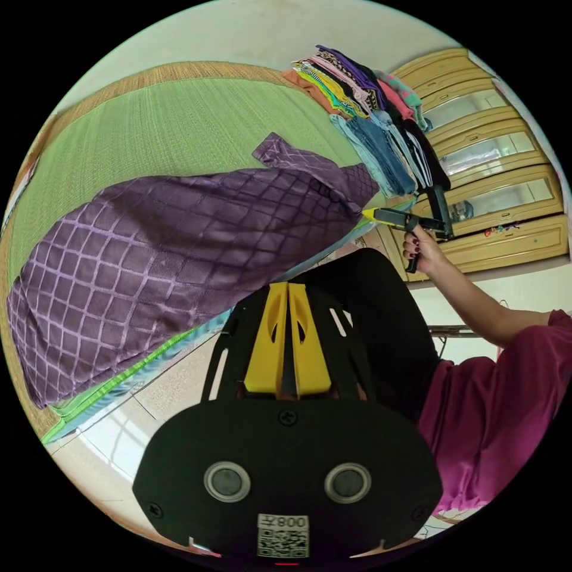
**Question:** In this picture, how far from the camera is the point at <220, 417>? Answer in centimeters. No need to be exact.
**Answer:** about 5 cm

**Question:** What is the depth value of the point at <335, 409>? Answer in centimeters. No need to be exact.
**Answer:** about 5 cm

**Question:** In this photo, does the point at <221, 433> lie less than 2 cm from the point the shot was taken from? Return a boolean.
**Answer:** false

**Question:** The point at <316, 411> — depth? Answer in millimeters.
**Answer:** about 48 mm

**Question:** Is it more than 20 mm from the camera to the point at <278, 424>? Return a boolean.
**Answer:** true

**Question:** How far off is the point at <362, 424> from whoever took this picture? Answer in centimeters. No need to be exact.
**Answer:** about 4 cm

